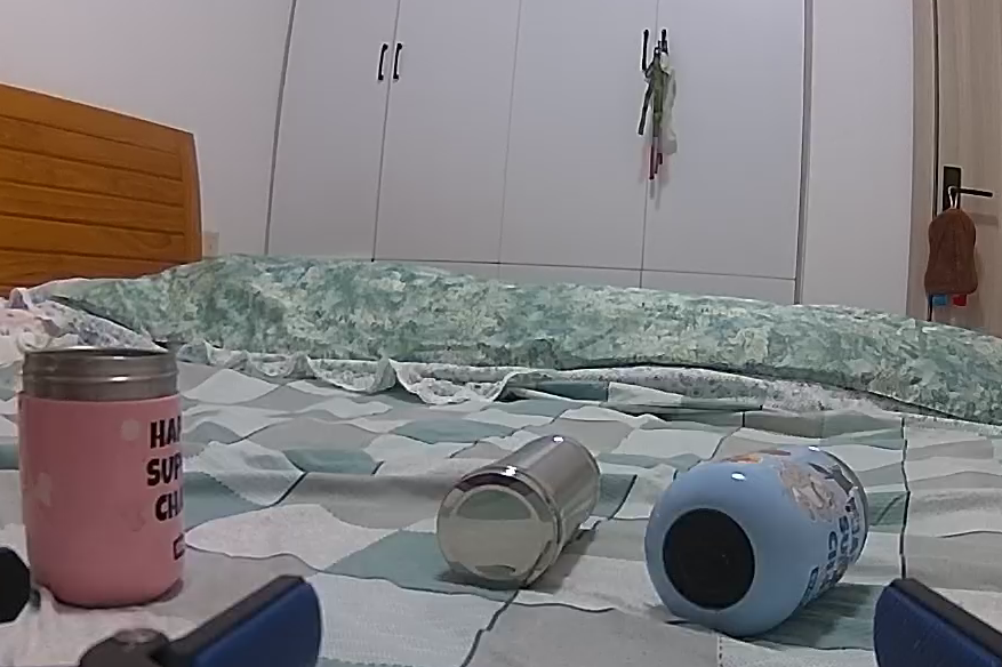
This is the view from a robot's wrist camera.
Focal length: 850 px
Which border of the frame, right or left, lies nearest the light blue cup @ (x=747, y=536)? right
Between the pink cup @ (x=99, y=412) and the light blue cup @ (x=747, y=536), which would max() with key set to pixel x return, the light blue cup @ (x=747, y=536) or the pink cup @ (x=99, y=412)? the light blue cup
